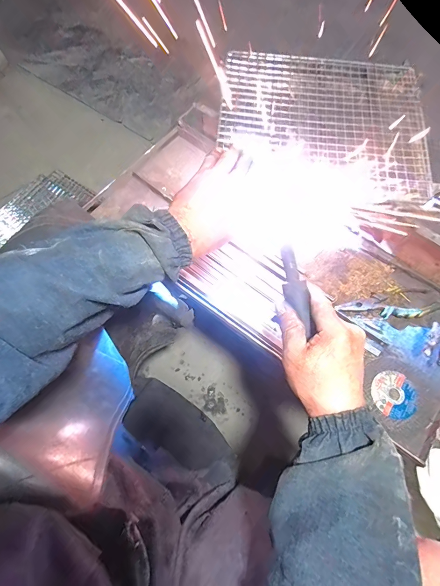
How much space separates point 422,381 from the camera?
45.2 cm

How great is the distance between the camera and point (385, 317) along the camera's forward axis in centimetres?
48.2

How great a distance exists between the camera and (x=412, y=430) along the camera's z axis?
0.42 m

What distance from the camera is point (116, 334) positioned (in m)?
0.51

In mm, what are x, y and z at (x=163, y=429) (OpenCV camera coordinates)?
(-92, 223, 531)

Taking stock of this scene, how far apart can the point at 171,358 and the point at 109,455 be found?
43.5 centimetres

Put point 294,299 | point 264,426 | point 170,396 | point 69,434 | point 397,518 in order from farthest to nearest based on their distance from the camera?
point 264,426 > point 170,396 > point 69,434 > point 294,299 > point 397,518

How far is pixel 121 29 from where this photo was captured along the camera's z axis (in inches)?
49.96

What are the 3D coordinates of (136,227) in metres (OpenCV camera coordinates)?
(-0.080, -0.063, 0.308)

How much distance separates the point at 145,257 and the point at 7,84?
4.594 ft

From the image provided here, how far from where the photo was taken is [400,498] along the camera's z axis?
27.3 cm

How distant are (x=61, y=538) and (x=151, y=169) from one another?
1.761 ft

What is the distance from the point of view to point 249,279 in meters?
0.56

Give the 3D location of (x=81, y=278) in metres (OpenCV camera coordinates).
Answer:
(-0.123, -0.013, 0.287)

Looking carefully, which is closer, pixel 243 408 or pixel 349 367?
pixel 349 367

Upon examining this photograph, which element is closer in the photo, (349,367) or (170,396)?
(349,367)

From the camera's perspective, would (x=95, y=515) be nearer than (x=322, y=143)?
Yes

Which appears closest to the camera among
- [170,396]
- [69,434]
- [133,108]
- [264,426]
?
[69,434]

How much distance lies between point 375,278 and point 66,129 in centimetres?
121.5

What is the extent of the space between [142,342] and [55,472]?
8.96 inches

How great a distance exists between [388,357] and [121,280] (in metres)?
0.39

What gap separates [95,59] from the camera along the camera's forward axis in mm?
1274

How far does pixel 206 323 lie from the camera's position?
87.0 centimetres
